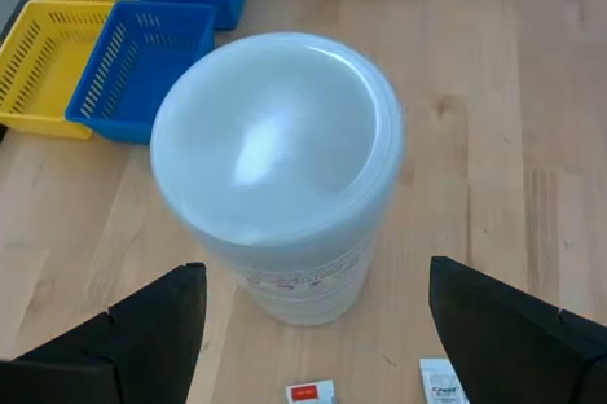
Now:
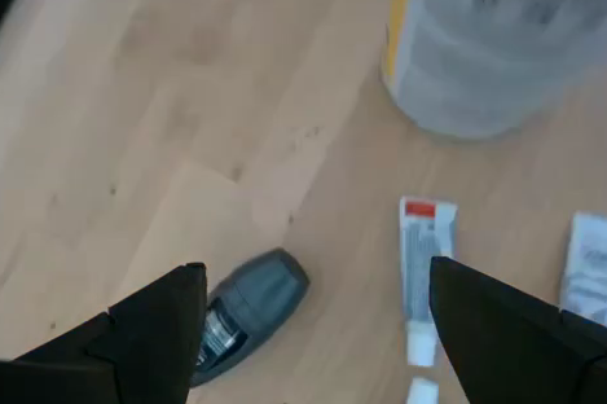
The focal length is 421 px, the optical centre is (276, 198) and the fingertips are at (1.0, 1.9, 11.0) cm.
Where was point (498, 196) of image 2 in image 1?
[360, 361]
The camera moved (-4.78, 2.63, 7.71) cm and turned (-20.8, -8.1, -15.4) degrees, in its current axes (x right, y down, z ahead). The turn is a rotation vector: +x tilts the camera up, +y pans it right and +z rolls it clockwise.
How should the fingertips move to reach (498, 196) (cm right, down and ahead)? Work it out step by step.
In image 1: (360, 361)
Lens distortion: small
With the camera's turn undone = (360, 361) rotated by (20.8, 8.1, 15.4) degrees = (390, 228)
Parallax in x = 390 - 498 = -108 px
Pixels from centre = 390 - 276 = 114 px
Depth = (focal length * move right - pixels from centre * move ahead) / parallax = (421 * (-4.78) - 114 * 7.71) / (-108) = (-2012.38 - 878.94) / (-108) = -2891.32 / (-108) = 26.8 cm
Right of the camera: about 14.3 cm
Down from the camera: about -0.1 cm
Offset = (right, down, depth) - fingertips = (14.3, -0.1, 26.8) - (1.0, 1.9, 11.0) = (13.3, -2.0, 15.8) cm
Between the fingers? no
